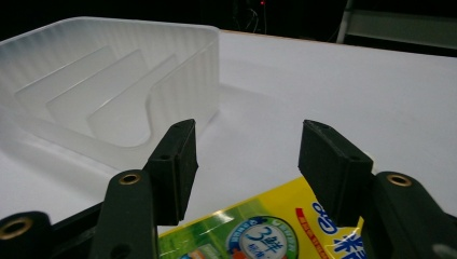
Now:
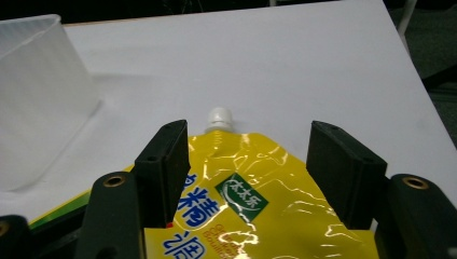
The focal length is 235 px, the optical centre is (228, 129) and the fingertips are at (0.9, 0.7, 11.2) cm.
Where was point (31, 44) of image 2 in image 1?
[203, 53]
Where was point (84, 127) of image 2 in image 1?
[203, 133]
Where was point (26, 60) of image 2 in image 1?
[195, 66]
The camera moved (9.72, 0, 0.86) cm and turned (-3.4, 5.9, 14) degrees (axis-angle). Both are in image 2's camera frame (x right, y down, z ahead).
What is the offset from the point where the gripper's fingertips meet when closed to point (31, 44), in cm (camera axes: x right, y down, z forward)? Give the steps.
Match in image 1: (203, 53)
Lens distortion: small
Corrected for the turn = (203, 53) rotated by (3.4, -5.9, -14) degrees = (157, 47)
Parallax in x = 157 − 31 = 126 px
Pixels from centre = 157 − 228 = -71 px
Depth = (focal length × move right − pixels from centre × move ahead) ÷ parallax = (235 × 9.72 − (-71) × 0.86) ÷ 126 = (2284.2 − (-61.06)) ÷ 126 = 2345.26 ÷ 126 = 18.6 cm
Right of the camera = (x − centre x) × depth ÷ focal length = (31 − 228) × 18.6 ÷ 235 = -15.6 cm
Down from the camera = (y − centre y) × depth ÷ focal length = (44 − 129) × 18.6 ÷ 235 = -6.7 cm
Offset = (right, down, depth) − fingertips = (-15.6, -6.7, 18.6) − (0.9, 0.7, 11.2) = (-16.5, -7.4, 7.4) cm
Is that point where the fingertips would close? no
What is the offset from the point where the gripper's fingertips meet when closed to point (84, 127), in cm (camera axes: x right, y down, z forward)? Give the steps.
Match in image 1: (203, 133)
Lens distortion: small
Corrected for the turn = (203, 133) rotated by (3.4, -5.9, -14) degrees = (178, 128)
Parallax in x = 178 − 84 = 94 px
Pixels from centre = 178 − 228 = -50 px
Depth = (focal length × move right − pixels from centre × move ahead) ÷ parallax = (235 × 9.72 − (-50) × 0.86) ÷ 94 = (2284.2 − (-43)) ÷ 94 = 2327.2 ÷ 94 = 24.8 cm
Right of the camera = (x − centre x) × depth ÷ focal length = (84 − 228) × 24.8 ÷ 235 = -15.2 cm
Down from the camera = (y − centre y) × depth ÷ focal length = (127 − 129) × 24.8 ÷ 235 = -0.2 cm
Offset = (right, down, depth) − fingertips = (-15.2, -0.2, 24.8) − (0.9, 0.7, 11.2) = (-16.1, -0.9, 13.6) cm
Is that point where the fingertips would close? no
